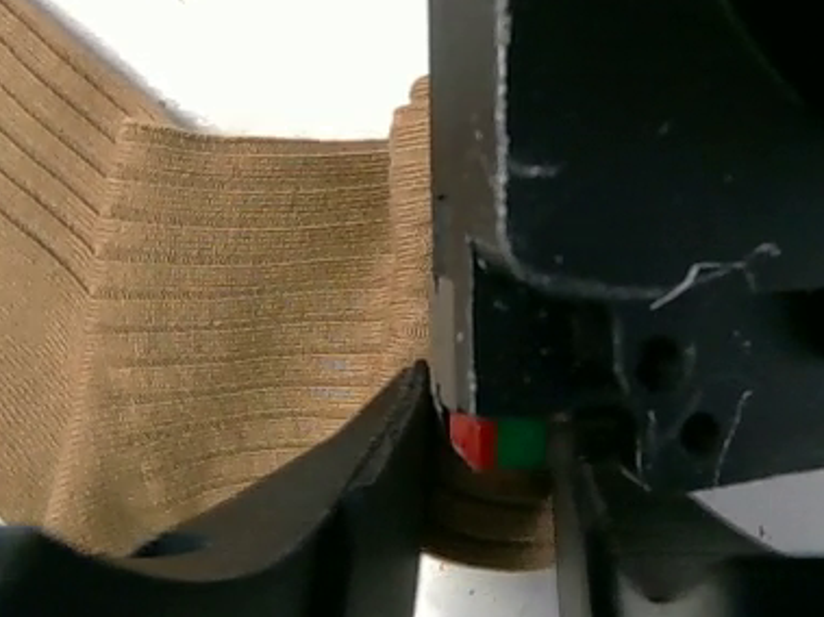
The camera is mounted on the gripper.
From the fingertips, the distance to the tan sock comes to 7.8 centimeters.
